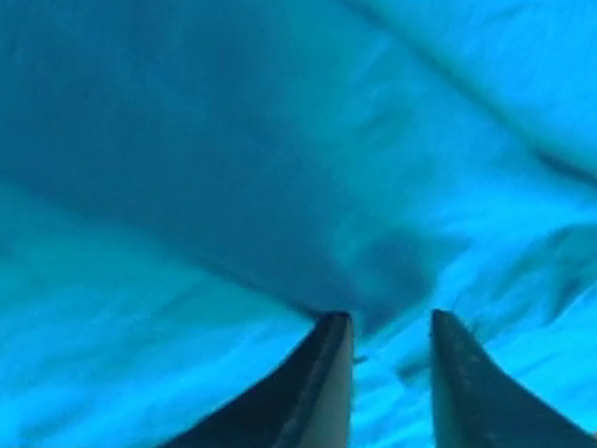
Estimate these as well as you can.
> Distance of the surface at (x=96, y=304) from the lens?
139 mm
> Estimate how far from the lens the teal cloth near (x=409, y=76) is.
116 mm
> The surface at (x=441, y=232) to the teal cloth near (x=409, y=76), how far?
39 mm
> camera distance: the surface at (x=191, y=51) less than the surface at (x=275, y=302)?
yes
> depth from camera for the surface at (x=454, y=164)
132 mm
